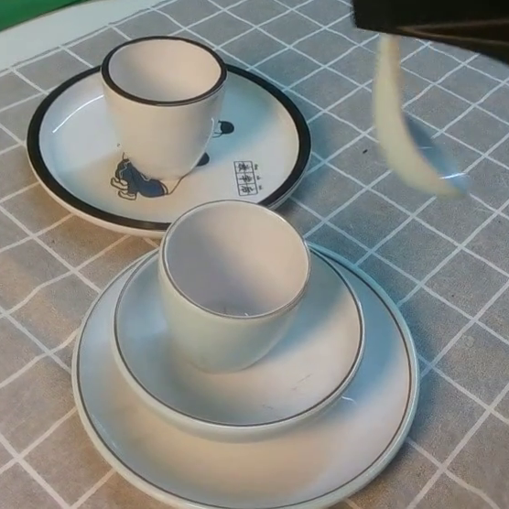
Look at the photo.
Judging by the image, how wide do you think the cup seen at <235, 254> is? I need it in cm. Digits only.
6.9
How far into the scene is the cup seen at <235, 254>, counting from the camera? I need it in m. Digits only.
0.429
